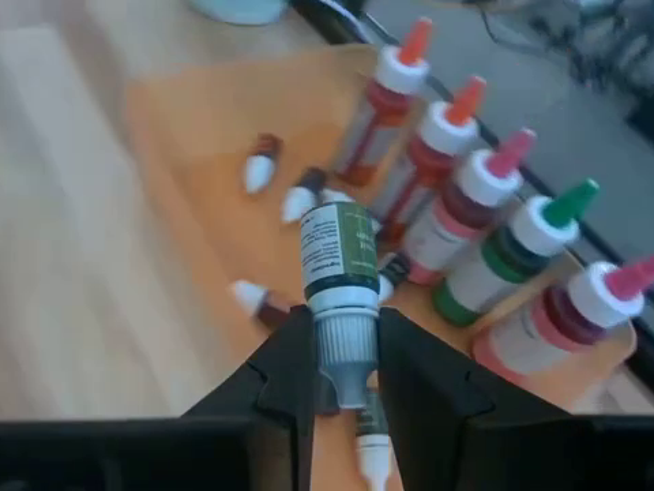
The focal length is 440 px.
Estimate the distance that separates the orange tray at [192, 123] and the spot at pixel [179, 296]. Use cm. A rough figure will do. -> 11
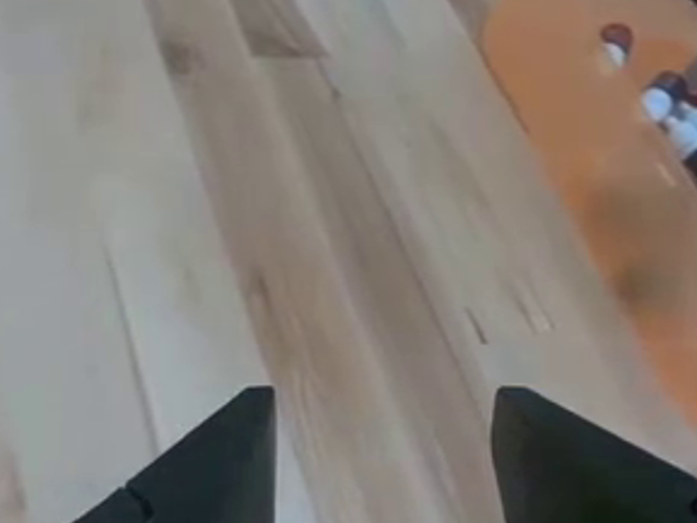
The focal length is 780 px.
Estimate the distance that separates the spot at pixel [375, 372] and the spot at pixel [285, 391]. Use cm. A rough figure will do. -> 4
